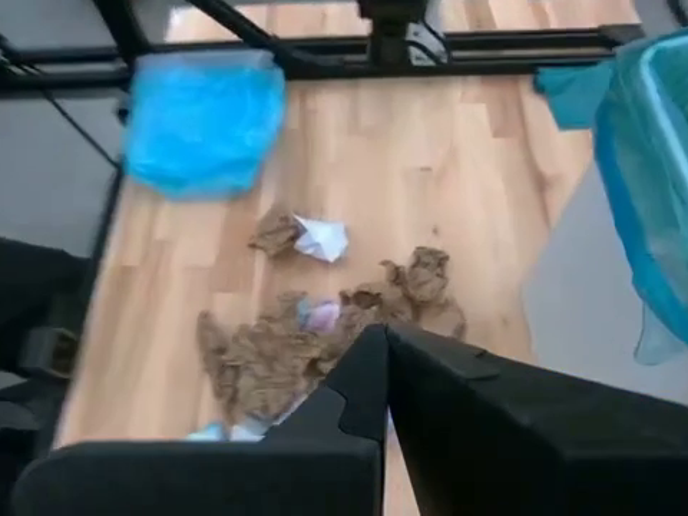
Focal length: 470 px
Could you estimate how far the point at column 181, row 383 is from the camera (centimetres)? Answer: 47.7 cm
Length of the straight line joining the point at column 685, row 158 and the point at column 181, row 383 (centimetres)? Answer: 45.6 cm
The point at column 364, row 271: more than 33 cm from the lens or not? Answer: Yes
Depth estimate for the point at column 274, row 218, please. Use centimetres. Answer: 55.9 cm
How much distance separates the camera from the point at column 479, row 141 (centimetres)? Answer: 62.4 cm
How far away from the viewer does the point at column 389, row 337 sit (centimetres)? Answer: 9.7 cm
